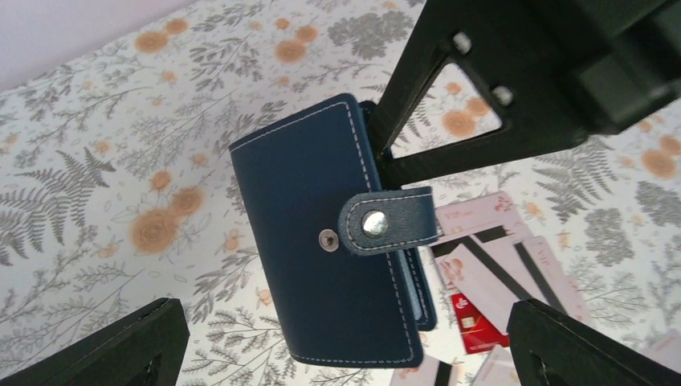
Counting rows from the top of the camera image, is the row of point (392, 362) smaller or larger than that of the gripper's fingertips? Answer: larger
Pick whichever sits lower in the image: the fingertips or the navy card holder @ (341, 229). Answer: the fingertips
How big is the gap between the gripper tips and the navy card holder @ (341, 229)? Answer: 3.2 centimeters
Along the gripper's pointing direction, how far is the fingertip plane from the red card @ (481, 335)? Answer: 16.5 centimeters
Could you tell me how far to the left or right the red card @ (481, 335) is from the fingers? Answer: 12.6 centimeters to the right
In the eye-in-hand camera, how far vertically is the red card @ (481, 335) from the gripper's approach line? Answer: 18.5 centimeters down
